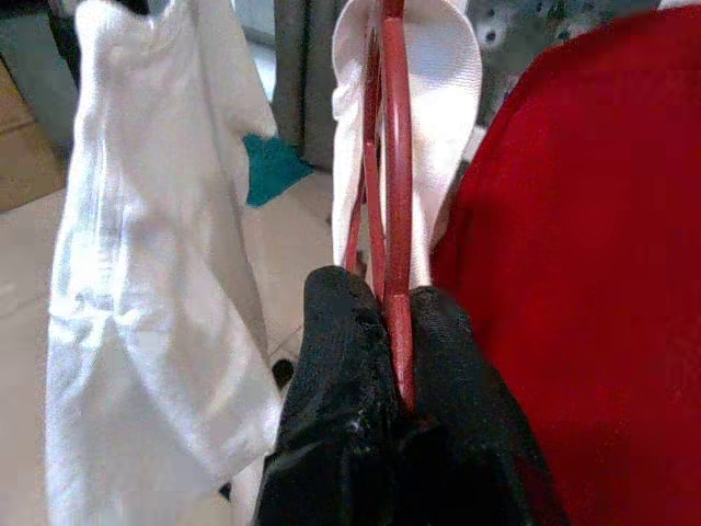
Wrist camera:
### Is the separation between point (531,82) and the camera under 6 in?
No

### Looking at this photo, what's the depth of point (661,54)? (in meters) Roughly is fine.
0.18 m

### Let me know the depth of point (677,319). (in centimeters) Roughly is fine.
18 cm

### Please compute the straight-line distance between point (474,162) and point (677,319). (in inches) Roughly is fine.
6 in

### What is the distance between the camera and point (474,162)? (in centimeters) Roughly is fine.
29 cm

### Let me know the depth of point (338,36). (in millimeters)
149 mm

